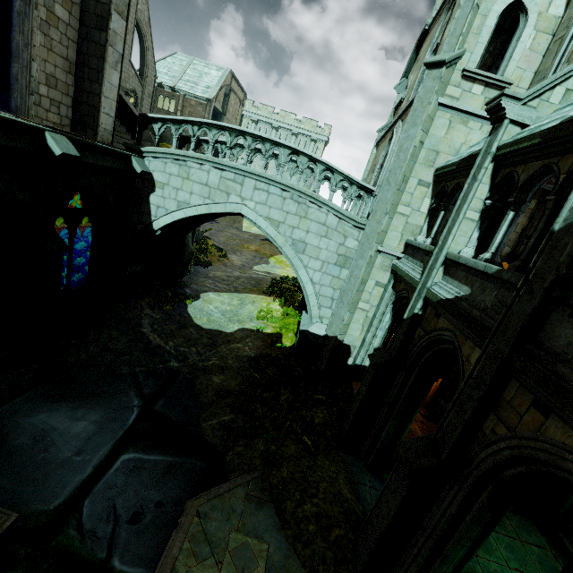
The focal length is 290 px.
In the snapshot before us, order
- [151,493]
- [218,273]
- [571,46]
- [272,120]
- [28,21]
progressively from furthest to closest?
[272,120] > [218,273] > [28,21] > [571,46] > [151,493]

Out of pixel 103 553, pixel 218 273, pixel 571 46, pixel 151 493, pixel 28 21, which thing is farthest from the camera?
pixel 218 273

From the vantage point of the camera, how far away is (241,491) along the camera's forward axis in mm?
6488

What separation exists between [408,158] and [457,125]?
1.85 metres

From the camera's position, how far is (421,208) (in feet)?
31.8

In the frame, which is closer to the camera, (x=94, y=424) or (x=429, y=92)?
(x=94, y=424)

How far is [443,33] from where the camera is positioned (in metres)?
9.90

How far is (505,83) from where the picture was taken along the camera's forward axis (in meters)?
8.43

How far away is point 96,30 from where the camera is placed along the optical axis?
9.56 meters

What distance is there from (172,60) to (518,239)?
174ft

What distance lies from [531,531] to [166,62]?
60.3 meters

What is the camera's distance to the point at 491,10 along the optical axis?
8141mm

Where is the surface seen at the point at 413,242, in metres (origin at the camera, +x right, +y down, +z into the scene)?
(4.03, -1.41, 9.12)

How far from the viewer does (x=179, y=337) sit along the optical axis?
11.4 meters

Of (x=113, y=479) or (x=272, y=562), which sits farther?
(x=113, y=479)

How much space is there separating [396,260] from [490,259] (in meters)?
4.62

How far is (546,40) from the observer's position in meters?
8.18

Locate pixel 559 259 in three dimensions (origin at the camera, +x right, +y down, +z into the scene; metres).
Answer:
(3.42, -0.34, 3.60)

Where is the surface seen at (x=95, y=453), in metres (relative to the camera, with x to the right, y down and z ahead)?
(-4.40, 3.85, 6.60)

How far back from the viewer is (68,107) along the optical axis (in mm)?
10148

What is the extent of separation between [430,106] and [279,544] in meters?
11.8

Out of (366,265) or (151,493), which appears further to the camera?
(366,265)

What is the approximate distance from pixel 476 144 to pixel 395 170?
91.7 inches
